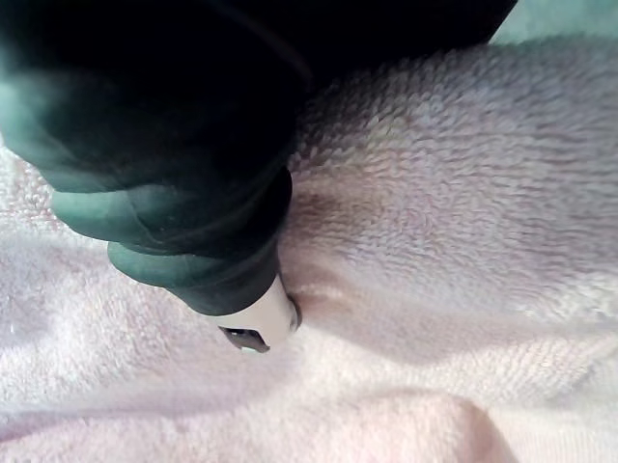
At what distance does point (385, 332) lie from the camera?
106 millimetres

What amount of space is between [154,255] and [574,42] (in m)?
0.112

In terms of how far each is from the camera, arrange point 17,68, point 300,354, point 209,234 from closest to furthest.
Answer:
point 17,68 → point 209,234 → point 300,354

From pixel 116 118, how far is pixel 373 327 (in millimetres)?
97

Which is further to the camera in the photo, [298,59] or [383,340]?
[383,340]

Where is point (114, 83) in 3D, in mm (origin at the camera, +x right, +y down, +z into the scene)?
(-23, -19, 35)

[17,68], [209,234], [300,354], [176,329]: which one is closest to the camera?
[17,68]

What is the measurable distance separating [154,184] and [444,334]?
0.097 m

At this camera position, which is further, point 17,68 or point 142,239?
point 142,239

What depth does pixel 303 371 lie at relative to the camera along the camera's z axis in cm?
12.4

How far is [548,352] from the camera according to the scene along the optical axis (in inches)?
3.71

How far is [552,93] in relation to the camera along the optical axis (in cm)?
7.4

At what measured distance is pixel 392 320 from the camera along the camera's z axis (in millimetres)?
101

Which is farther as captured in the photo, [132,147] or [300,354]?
[300,354]

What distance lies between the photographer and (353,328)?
0.111 m

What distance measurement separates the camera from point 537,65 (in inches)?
2.85

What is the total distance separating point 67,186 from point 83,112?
1.8cm

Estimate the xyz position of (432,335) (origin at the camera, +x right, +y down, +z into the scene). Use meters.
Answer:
(0.045, 0.032, 0.101)

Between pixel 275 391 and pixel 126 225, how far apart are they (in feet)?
0.337

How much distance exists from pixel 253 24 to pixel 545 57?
0.076 metres

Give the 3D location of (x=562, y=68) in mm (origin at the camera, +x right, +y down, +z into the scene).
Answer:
(66, -44, 73)

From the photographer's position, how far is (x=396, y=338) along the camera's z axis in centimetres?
10.8

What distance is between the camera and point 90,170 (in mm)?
43
